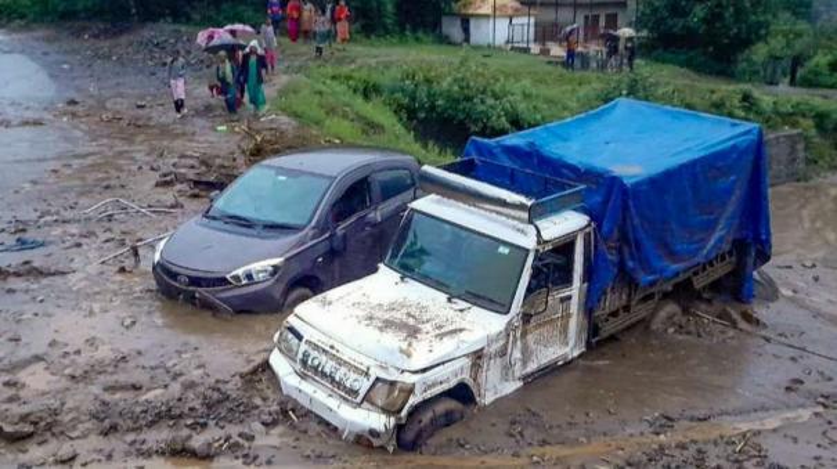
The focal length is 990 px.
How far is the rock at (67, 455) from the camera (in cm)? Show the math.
Edge pixels: (53, 458), (78, 453)
Physical span ≈ 19.3 cm
Span in the image = √((78 - 53)² + (458 - 453)²) = 25 px
Depth = focal length × physical span / span in the image = 990 × 19.3 / 25 = 764.3 cm
